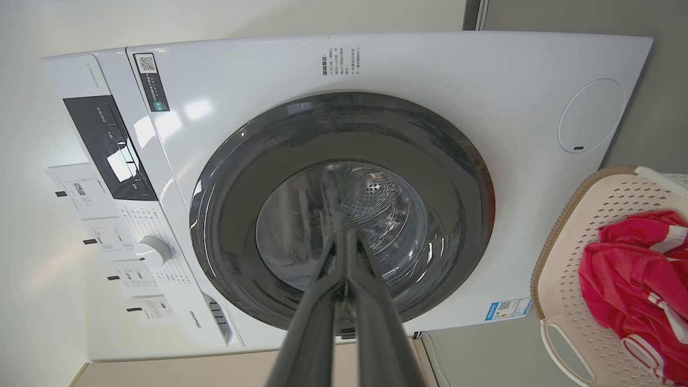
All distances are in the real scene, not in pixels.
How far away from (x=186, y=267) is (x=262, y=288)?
0.470 ft

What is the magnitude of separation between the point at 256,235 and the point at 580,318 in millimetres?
540

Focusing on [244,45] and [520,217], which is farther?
[520,217]

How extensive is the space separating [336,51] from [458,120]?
183 millimetres

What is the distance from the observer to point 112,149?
357mm

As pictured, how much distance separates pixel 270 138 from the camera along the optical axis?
1.047 ft

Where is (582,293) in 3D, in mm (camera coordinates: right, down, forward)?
(388, 164, 412)

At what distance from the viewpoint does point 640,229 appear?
34.6cm

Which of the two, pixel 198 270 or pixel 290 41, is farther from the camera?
pixel 198 270

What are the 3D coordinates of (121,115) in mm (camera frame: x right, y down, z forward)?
(-290, -100, 333)

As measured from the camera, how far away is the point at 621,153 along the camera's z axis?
389 millimetres

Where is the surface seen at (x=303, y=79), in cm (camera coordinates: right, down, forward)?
(-4.9, -14.0, 32.4)

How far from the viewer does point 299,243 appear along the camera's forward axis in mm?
487

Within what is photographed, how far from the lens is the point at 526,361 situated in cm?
64.7

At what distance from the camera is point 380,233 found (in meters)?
0.492

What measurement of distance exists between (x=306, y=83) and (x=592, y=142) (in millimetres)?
427

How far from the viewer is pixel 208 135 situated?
1.148ft

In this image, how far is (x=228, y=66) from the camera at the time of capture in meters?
0.311

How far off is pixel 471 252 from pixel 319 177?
0.929 feet

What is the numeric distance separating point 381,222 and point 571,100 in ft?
1.079

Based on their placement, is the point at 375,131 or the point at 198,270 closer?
the point at 375,131
